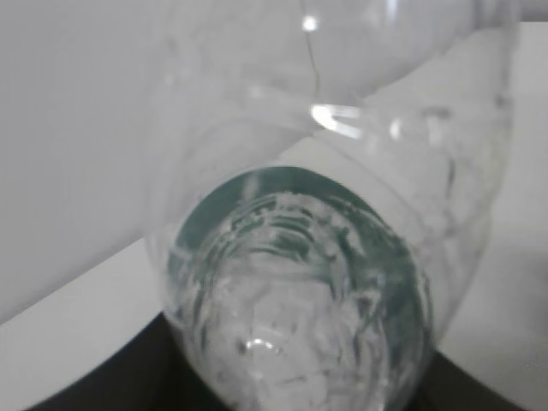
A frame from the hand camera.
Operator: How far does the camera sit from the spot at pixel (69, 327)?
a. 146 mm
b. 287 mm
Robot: b
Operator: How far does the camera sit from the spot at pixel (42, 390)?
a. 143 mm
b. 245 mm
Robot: b
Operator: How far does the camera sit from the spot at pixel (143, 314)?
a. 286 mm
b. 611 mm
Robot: a
